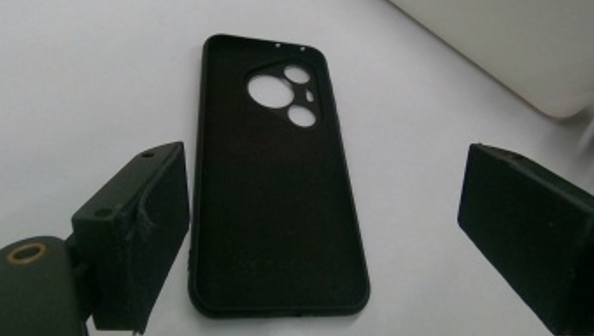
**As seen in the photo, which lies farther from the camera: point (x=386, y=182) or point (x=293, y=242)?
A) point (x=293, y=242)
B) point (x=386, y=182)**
B

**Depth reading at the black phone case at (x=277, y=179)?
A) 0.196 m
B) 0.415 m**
A

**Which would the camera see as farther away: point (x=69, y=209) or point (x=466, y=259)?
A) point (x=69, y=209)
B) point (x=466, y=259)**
B

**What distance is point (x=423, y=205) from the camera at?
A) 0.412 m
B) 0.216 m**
B

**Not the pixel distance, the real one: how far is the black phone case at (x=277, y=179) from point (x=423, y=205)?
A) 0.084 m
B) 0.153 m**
A

